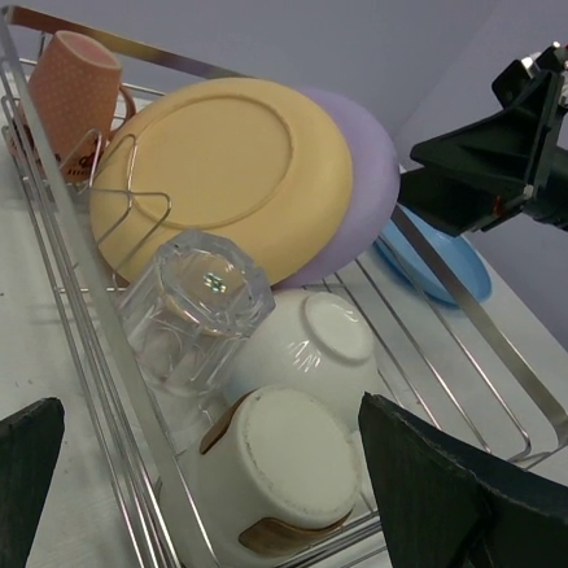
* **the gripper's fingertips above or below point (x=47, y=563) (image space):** above
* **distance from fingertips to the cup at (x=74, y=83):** 28 centimetres
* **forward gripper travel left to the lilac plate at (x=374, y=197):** 23 centimetres
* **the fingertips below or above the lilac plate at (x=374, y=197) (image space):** below
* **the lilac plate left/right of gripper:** right
